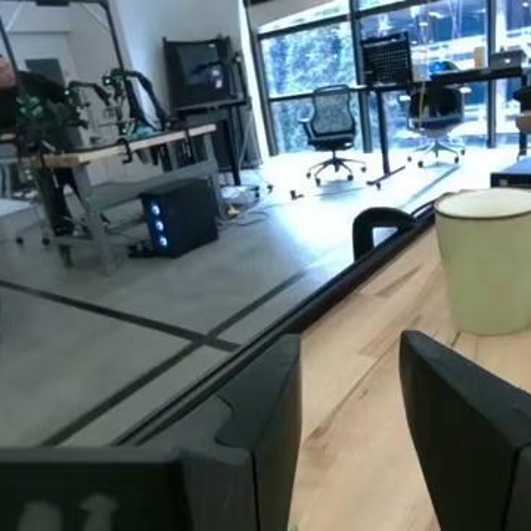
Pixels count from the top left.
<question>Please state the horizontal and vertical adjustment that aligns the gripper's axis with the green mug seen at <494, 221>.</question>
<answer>right 0.145 m; down 0.041 m</answer>
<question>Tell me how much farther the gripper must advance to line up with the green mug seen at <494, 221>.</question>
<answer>0.285 m</answer>
